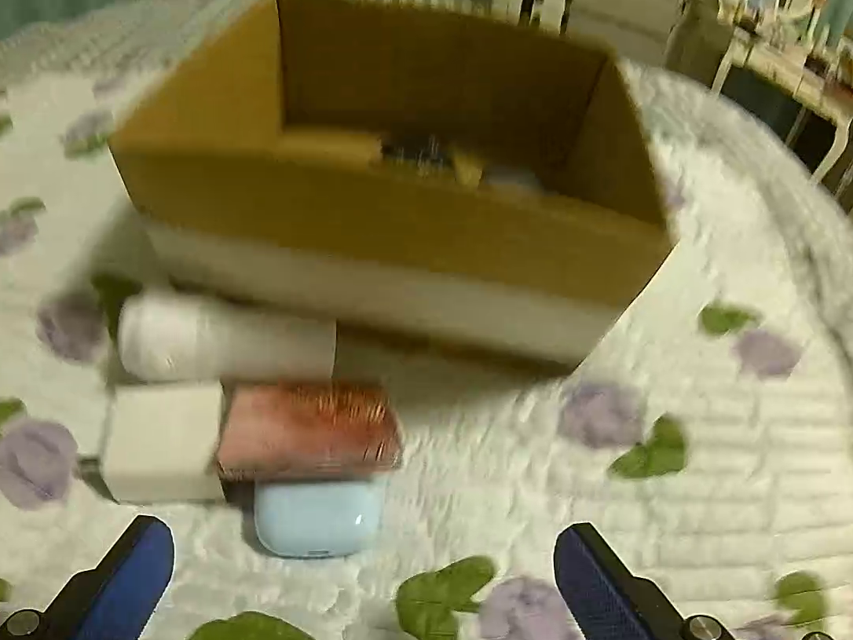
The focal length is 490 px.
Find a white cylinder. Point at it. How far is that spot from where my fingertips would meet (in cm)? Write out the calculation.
Where the fingertips would meet: at (369, 518), depth ≈ 12.9 cm
White cylinder: at (225, 337), depth ≈ 20.3 cm
Forward = object depth - fingertip depth = 20.3 - 12.9 = 7.4 cm
Right of the fingertips ≈ -6.2 cm
Down from the fingertips ≈ -5.7 cm
Total distance = √(forward² + right² + down²) = √(7.4² + (-6.2)² + (-5.7)²) = 11.2 cm
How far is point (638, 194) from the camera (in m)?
0.174
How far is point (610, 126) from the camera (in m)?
0.213
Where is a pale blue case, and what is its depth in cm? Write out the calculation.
Pixel: (319, 517)
Edges: (253, 522), (381, 517)
Size in the image = √((381 - 253)² + (522 - 517)²) = 128 px
Physical size ≈ 4.9 cm
Distance = focal length · physical size / size in the image = 490 · 4.9 / 128 = 18.8 cm
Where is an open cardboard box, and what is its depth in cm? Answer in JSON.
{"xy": [389, 211], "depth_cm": 15.6}
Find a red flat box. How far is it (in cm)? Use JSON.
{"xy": [310, 426], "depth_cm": 19.0}
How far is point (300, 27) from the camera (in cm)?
24.9
